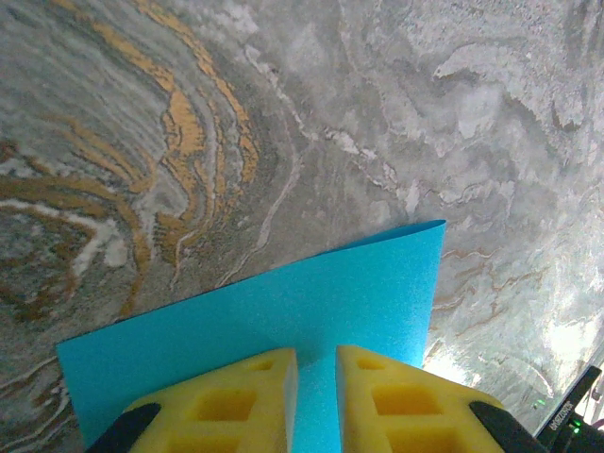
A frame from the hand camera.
the point at (x=545, y=410) minus the point at (x=233, y=174) depth (centimeters): 25.2
sensor-to-point at (x=478, y=157) distance (centimeters): 12.1
nearer of the point at (x=448, y=409) and the point at (x=325, y=227): point at (x=448, y=409)
